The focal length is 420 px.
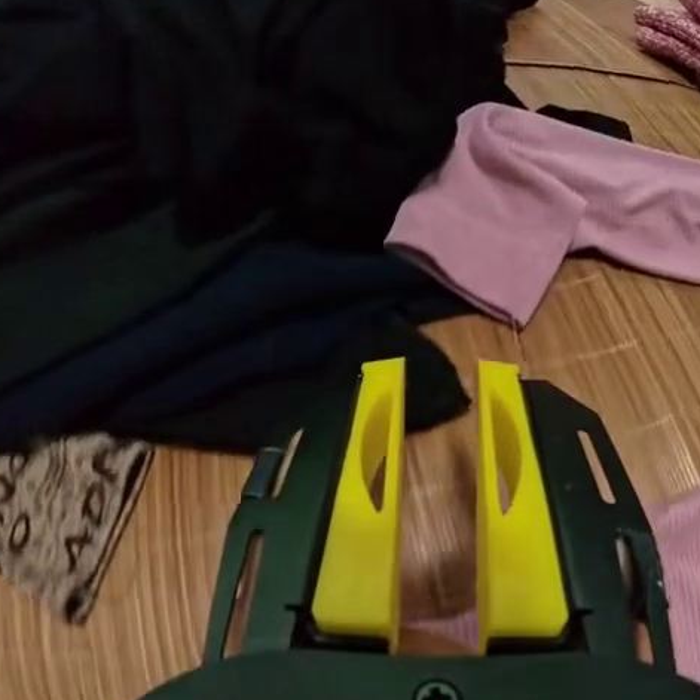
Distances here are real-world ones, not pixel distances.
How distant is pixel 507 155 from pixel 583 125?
271 millimetres

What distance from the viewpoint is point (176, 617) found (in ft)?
1.010

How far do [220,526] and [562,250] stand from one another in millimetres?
425

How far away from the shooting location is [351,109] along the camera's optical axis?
0.329m

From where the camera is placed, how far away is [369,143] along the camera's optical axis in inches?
13.69

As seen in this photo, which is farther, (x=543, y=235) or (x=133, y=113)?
(x=543, y=235)

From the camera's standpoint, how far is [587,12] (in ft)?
2.970

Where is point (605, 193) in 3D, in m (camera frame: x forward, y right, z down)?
(0.439, 0.312, -0.204)

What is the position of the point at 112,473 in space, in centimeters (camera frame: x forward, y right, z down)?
(36.3, -23.3, 11.2)

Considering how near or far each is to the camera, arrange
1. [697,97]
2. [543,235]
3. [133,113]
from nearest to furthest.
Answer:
[133,113] < [543,235] < [697,97]

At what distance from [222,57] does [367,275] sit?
0.229 metres

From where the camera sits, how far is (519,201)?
41.5 cm

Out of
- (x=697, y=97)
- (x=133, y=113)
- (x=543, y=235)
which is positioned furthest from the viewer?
(x=697, y=97)

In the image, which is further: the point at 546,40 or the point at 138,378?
the point at 546,40

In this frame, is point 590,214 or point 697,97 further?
point 697,97

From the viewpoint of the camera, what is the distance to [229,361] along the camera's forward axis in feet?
1.153

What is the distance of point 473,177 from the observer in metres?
0.429

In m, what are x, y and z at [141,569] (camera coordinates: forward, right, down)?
(0.332, -0.199, 0.194)

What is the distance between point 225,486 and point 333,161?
30.1 cm

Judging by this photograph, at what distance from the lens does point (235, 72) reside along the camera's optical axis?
0.293 m

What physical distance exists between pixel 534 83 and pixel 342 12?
55.4 cm

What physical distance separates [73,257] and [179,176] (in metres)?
0.124

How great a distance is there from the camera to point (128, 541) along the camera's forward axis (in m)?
0.347
